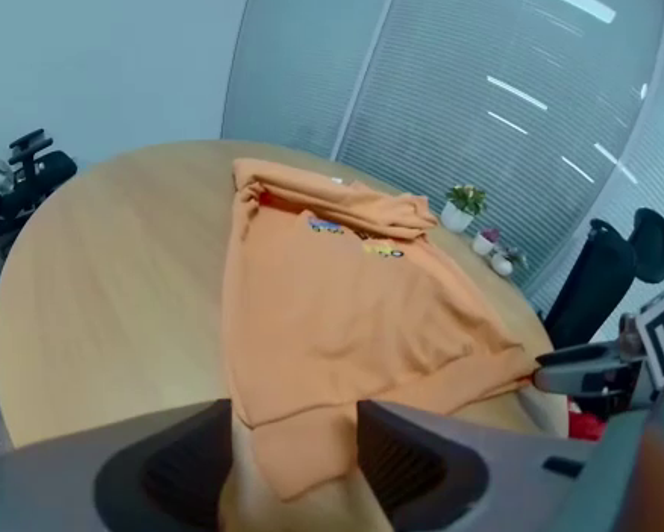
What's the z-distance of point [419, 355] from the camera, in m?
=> Approx. 0.187m
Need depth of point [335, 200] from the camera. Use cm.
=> Approx. 34.5cm
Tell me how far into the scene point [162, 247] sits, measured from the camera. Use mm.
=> Approx. 184mm
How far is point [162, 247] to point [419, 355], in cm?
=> Approx. 25.7cm
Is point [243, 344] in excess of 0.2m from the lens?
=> No
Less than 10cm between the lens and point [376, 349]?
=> No
